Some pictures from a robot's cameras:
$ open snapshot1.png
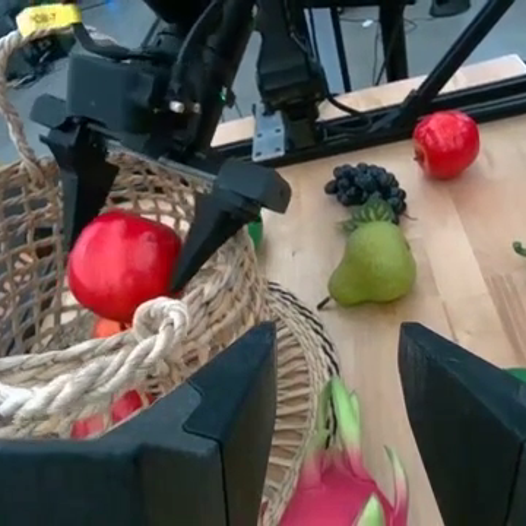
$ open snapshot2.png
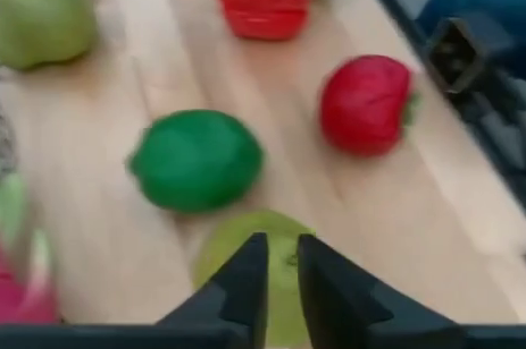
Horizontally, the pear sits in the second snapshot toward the left.
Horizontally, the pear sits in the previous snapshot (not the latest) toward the right.
